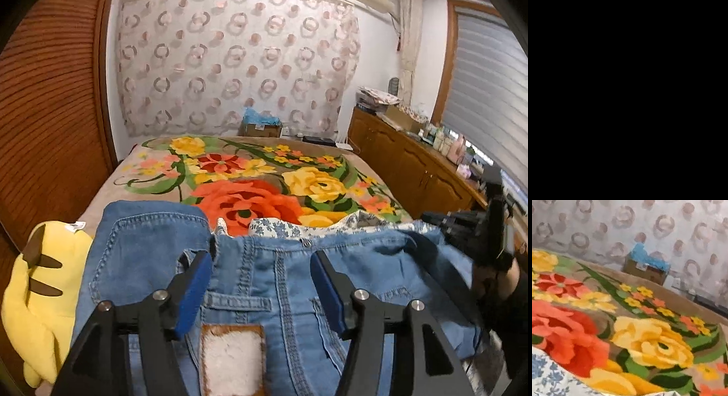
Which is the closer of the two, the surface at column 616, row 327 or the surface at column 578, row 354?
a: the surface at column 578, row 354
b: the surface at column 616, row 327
a: the surface at column 578, row 354
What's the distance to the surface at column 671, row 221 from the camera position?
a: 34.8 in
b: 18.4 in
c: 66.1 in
c: 66.1 in
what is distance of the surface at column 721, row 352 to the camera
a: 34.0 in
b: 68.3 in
a: 34.0 in
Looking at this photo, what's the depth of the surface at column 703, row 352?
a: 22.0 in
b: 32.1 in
b: 32.1 in
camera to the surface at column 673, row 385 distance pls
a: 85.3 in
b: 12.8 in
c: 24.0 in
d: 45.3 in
c: 24.0 in
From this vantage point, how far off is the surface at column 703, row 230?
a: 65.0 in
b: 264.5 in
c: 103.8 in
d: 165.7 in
a: 65.0 in
